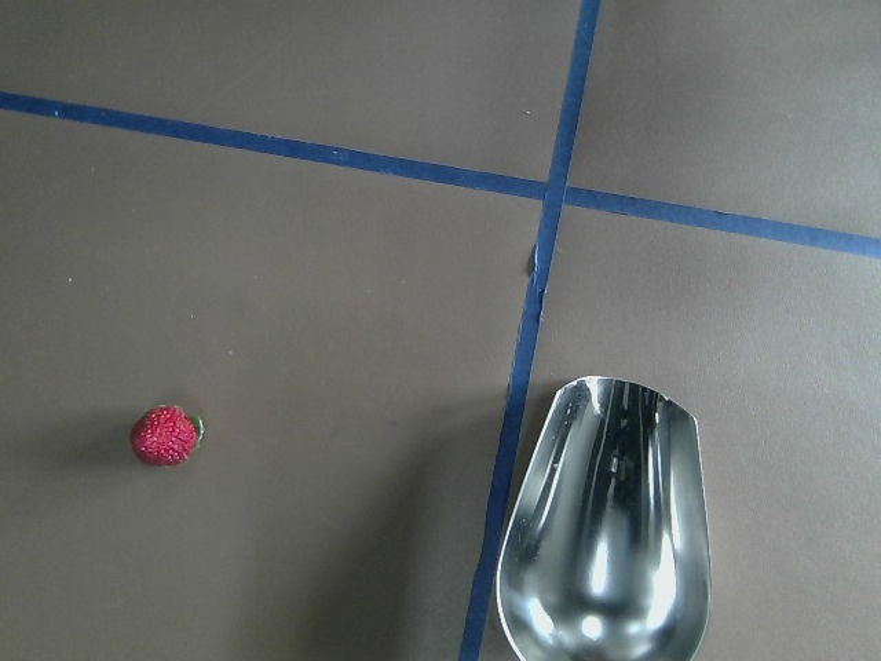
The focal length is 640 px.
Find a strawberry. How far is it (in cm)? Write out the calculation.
Pixel: (167, 435)
Endpoints: (131, 435), (204, 435)
Span in pixels = 204 − 131 = 73 px
Physical span ≈ 3.8 cm
Depth = focal length × physical span / span in pixels = 640 × 3.8 / 73 = 33.3 cm
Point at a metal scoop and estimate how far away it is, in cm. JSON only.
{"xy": [604, 536], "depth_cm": 31.1}
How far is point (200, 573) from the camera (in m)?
0.344
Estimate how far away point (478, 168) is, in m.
0.349
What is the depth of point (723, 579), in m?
0.330
